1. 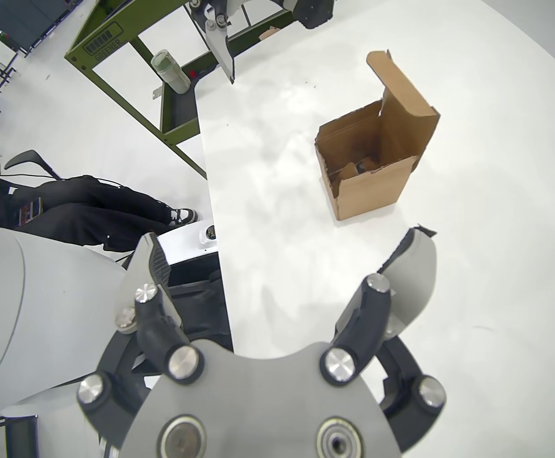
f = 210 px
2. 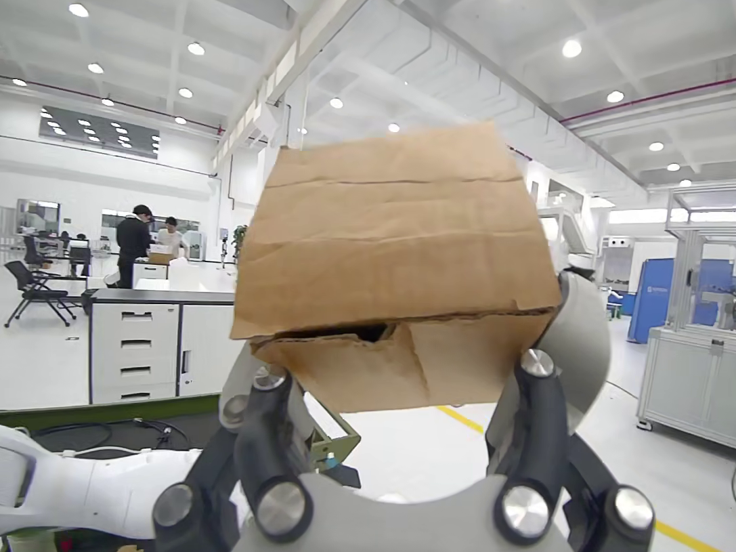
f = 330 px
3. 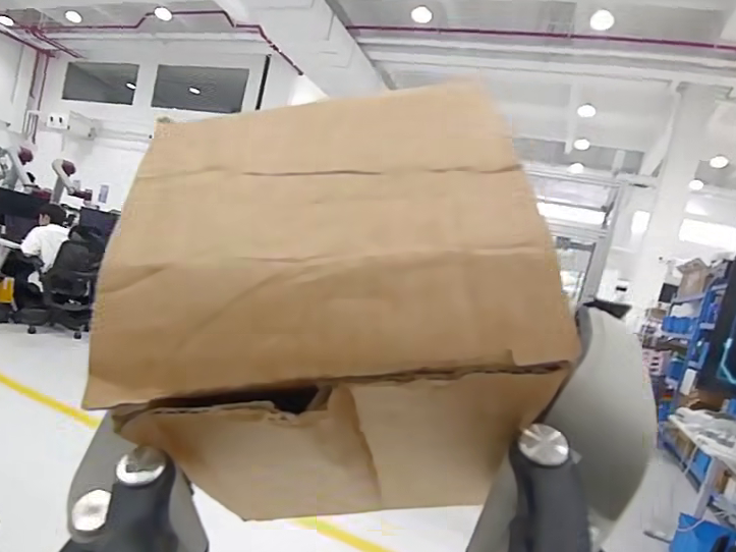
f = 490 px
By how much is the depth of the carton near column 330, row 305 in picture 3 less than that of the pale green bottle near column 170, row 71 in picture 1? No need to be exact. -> 64 cm
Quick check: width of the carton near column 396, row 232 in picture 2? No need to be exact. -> Roughly 8 cm
